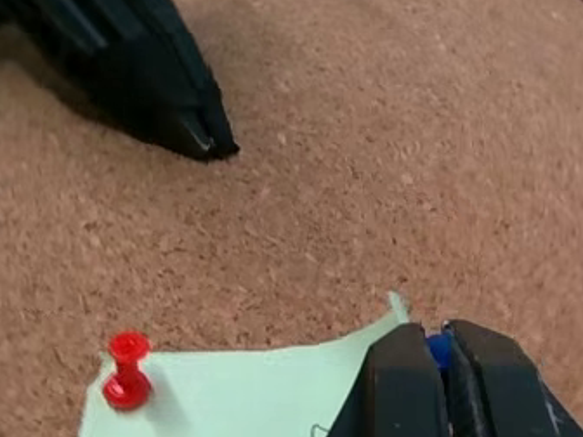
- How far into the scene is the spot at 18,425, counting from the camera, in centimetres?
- roughly 12.0 centimetres
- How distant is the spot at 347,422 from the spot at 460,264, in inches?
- roughly 3.3 inches
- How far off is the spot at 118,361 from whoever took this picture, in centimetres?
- roughly 11.6 centimetres
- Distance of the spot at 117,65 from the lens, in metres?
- roughly 0.171 metres
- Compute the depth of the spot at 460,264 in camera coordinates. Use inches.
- roughly 6.0 inches
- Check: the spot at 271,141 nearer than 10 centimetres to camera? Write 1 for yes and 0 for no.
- 0
